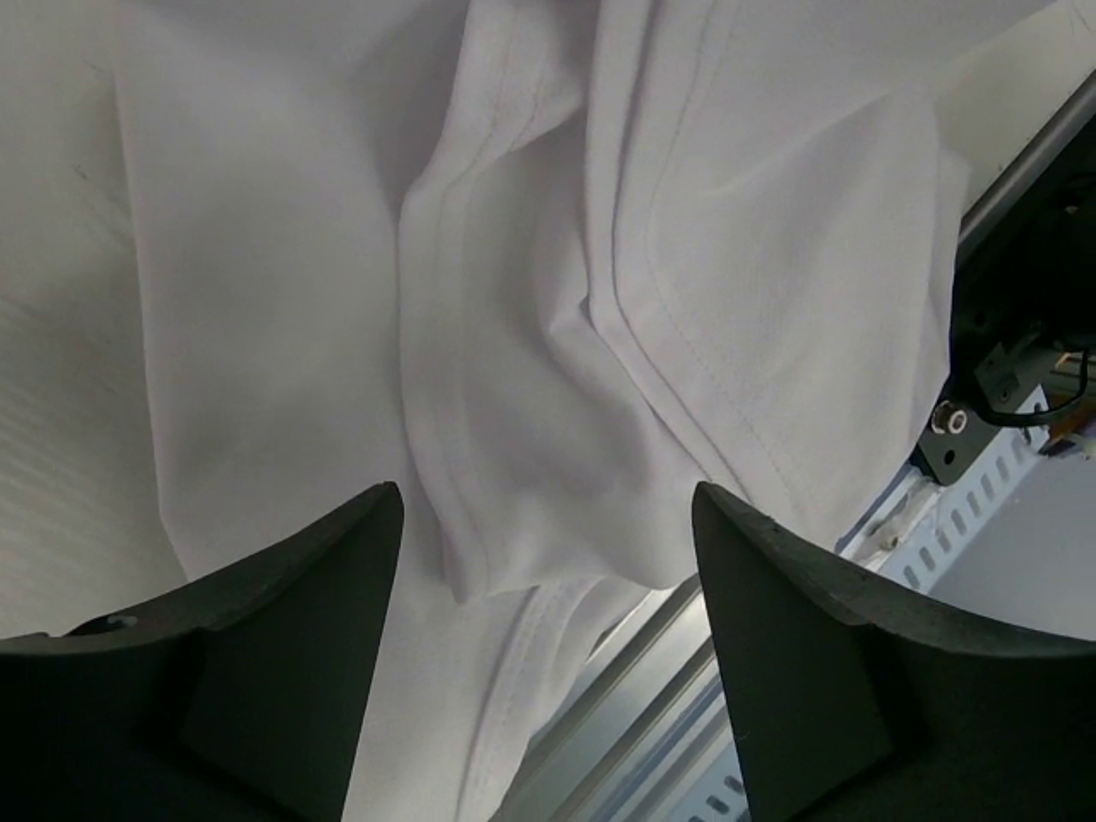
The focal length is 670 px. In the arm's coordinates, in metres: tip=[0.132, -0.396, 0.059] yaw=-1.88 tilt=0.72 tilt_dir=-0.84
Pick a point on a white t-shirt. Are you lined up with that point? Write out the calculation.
White t-shirt: at (545, 264)
Where the gripper would land if lowered straight down: (476, 436)
Error right in the image ≈ 0.021 m
Error up in the image ≈ 0.047 m
Image right, in the arm's axes = (cos(yaw), sin(yaw)) = (cos(-1.88), sin(-1.88)) = (-0.304, -0.953)
Image up, in the arm's axes = (-sin(yaw), cos(yaw)) = (0.953, -0.304)
Move = error right × image right + error up × image up = 0.021 × (-0.304, -0.953) + 0.047 × (0.953, -0.304) = (0.038, -0.034) m
New position = tip + move = (0.132, -0.396) + (0.038, -0.034) = (0.170, -0.430) m
Distance to move = √(0.038² + (-0.034)²) = 0.051 m
Lined up (within 0.02 m)? 0.051 ≥ 0.02, so no
